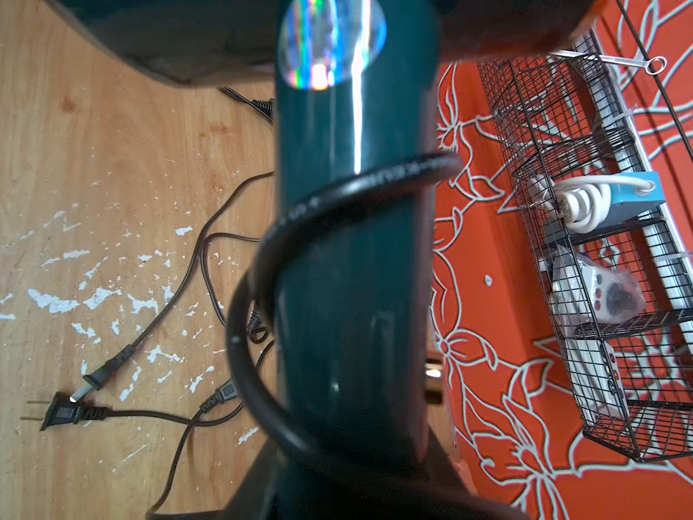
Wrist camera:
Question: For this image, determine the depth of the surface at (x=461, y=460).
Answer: 61.2 cm

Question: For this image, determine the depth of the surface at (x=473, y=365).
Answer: 60.9 cm

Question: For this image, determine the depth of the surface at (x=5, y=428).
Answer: 25.7 cm

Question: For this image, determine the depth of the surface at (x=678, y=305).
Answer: 37.3 cm

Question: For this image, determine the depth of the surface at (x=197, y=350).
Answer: 35.8 cm

